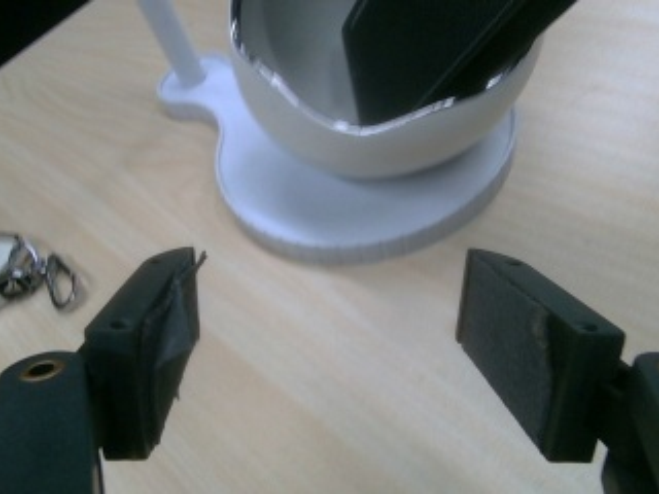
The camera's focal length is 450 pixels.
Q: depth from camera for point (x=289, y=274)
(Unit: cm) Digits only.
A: 22.3
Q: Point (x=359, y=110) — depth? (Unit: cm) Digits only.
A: 21.8
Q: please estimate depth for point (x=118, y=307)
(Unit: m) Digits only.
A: 0.072
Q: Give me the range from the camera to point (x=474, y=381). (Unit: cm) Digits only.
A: 18.0
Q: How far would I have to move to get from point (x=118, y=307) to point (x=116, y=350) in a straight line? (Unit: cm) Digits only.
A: 1.0
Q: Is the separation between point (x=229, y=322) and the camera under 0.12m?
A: No.
